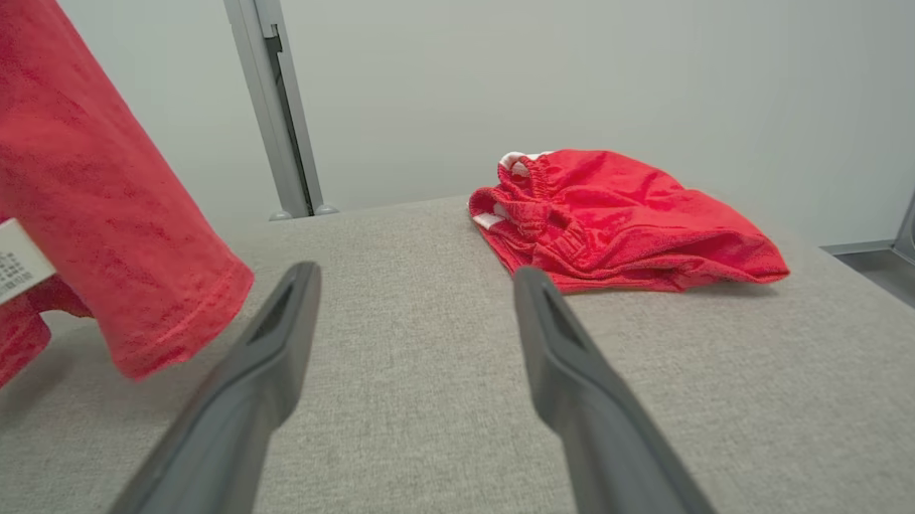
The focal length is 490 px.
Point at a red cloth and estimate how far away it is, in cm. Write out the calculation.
Pixel: (574, 233)
Edges: (475, 222), (746, 219)
Size in the image = √((746 - 475)² + (222 - 219)²) = 271 px
True size ≈ 17.1 cm
Depth = focal length · true size / size in the image = 490 · 17.1 / 271 = 30.9 cm
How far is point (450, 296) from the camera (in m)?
0.303
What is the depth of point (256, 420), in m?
0.073
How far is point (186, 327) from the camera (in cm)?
21.5
